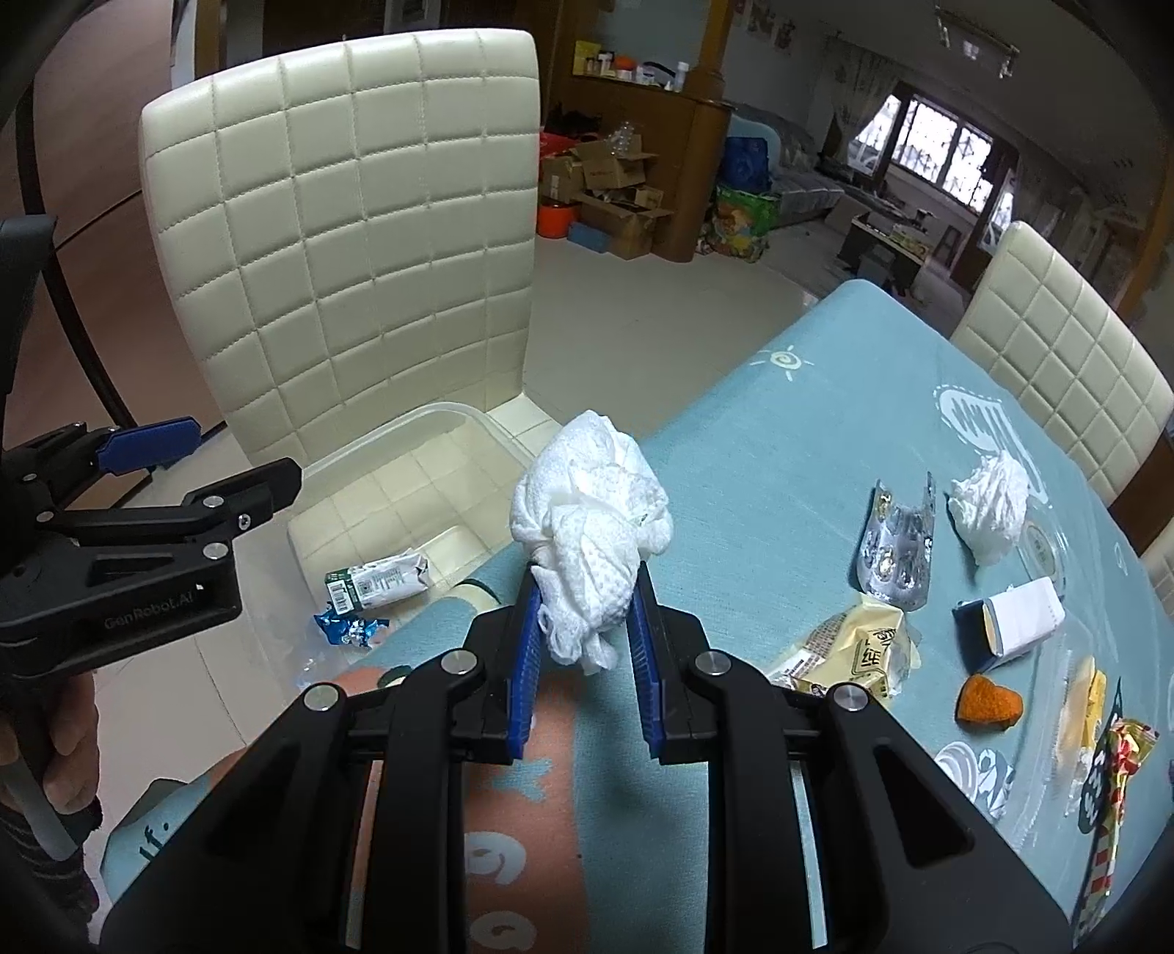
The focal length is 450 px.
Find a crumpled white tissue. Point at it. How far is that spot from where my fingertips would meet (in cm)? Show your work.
Where the fingertips would meet: pixel (590, 596), depth ~ 12.9 cm
Crumpled white tissue: pixel (591, 514), depth ~ 11.2 cm
Ahead = object depth - fingertip depth = 11.2 - 12.9 = -1.7 cm
Right of the fingertips ~ 0.0 cm
Down from the fingertips ~ -2.6 cm
Distance = sqrt(ahead**2 + right**2 + down**2) = sqrt((-1.7)**2 + 0.0**2 + (-2.6)**2) = 3.1 cm
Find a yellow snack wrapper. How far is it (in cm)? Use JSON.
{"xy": [855, 650], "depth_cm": 12.9}
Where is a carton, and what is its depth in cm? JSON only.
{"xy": [378, 580], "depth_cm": 39.3}
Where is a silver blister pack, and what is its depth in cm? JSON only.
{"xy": [899, 551], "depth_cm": 17.7}
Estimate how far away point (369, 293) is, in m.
0.381
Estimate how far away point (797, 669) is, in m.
0.141
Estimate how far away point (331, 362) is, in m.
0.398
